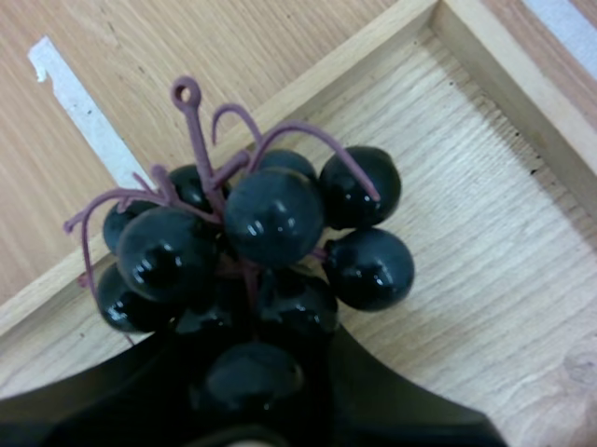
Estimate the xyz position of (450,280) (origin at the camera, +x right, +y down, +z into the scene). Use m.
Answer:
(0.050, 0.018, 0.123)

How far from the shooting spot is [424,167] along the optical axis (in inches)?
4.92

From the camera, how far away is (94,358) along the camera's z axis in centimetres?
13.4

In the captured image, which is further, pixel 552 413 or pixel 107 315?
pixel 552 413

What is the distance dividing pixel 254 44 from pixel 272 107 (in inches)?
1.70

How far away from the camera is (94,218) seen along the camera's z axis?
5.71 inches

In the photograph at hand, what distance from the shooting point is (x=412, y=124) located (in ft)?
0.413

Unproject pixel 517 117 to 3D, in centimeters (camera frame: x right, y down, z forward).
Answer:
(7.0, -3.6, 11.8)

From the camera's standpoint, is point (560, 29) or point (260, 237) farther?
point (560, 29)

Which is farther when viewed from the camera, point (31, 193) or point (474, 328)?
point (31, 193)

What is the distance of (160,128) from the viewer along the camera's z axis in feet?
0.473

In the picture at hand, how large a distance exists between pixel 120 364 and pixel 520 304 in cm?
12.0

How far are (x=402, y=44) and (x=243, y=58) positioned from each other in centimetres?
6.0

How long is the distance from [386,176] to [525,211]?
0.064 metres

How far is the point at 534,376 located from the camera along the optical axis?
119 millimetres

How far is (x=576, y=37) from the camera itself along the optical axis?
0.129 metres

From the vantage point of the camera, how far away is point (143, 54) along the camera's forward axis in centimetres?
14.6

